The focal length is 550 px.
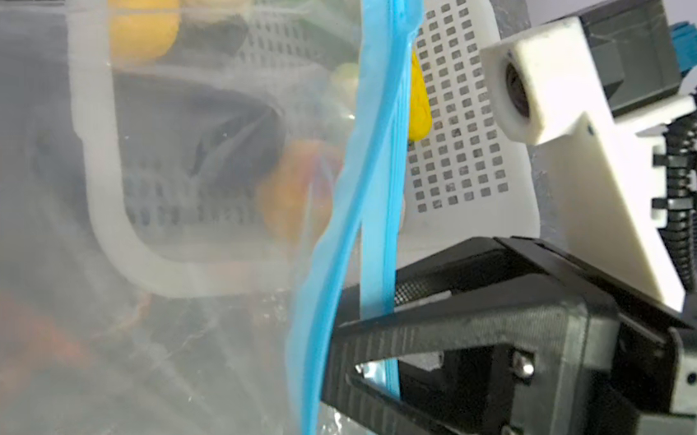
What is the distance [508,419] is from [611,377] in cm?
3.1

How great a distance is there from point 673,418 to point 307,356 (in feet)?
0.357

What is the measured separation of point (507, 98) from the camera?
0.592 feet

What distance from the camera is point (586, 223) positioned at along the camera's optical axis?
189 mm

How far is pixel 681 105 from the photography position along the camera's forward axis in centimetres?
16.7

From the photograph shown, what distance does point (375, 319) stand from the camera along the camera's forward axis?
0.564ft

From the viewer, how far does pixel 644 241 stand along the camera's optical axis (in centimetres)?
16.9

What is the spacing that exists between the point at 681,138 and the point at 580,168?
0.095 feet

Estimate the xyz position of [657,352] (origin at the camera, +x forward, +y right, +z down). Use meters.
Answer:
(0.155, 0.079, 0.032)

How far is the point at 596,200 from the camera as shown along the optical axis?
0.178m

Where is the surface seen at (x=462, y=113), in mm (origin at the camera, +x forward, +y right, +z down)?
(469, 93, -82)

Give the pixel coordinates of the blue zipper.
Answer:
(378, 162)

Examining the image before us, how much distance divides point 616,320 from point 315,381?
4.25 inches

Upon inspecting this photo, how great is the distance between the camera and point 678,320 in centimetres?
16.1

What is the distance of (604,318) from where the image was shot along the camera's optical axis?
0.163 metres
